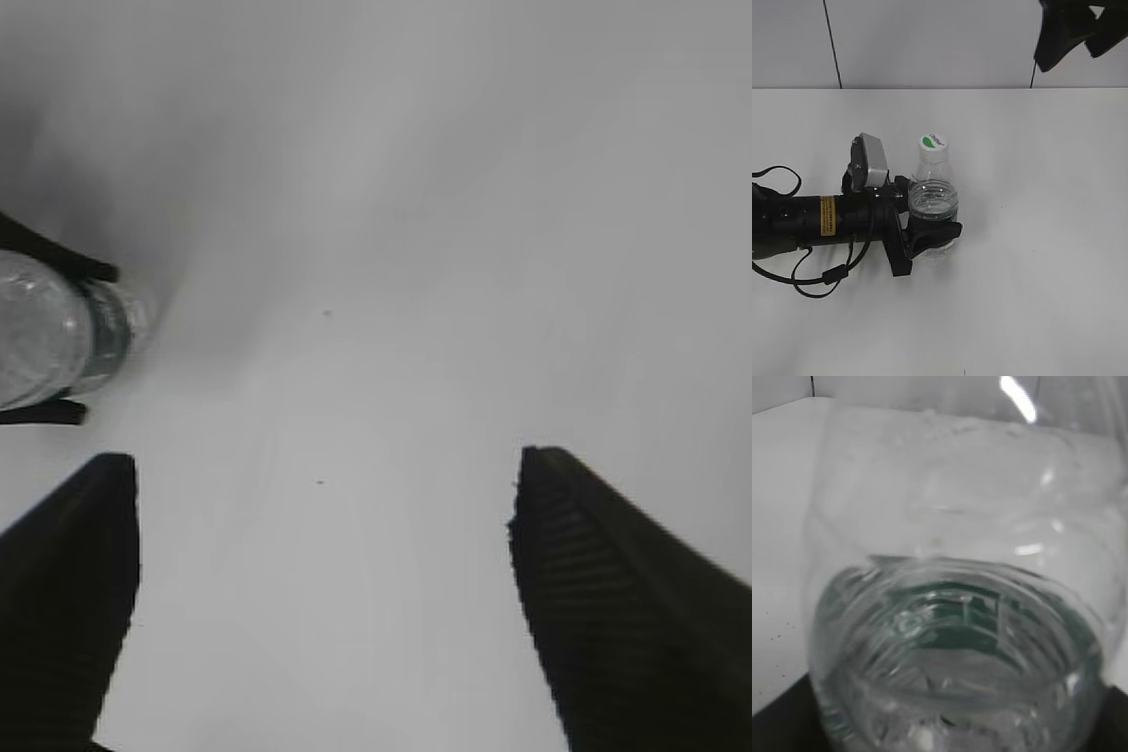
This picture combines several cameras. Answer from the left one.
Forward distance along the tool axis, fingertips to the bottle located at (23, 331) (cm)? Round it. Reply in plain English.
The gripper's remaining advance to be level with the bottle located at (23, 331) is 14 cm.

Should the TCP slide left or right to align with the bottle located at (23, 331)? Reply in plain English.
Horizontally, the bottle located at (23, 331) is offset from the gripper to the left.

